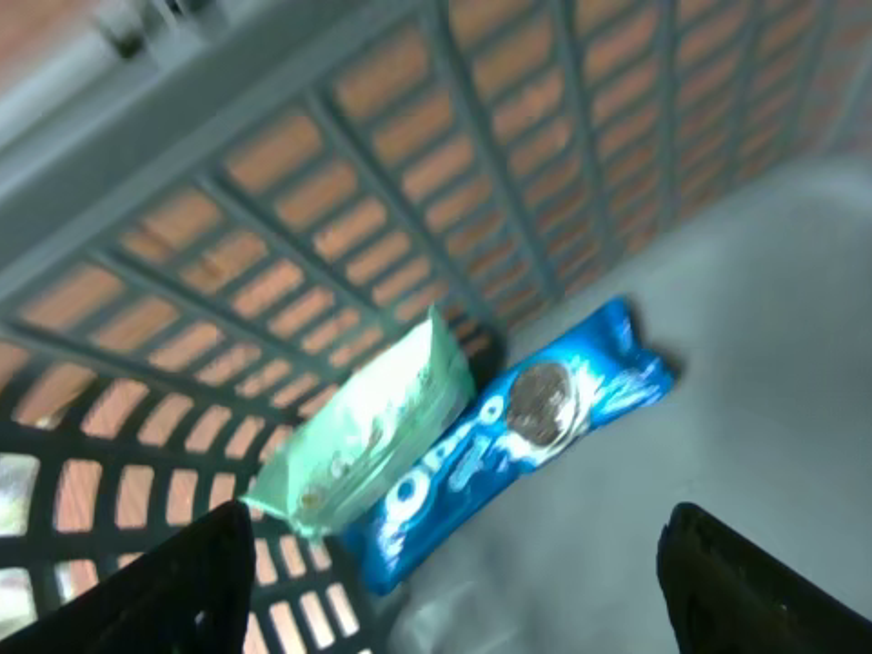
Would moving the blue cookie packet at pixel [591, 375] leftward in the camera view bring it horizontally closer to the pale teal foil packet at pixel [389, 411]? yes
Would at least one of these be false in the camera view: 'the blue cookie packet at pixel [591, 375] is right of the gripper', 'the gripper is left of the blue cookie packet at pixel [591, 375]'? no
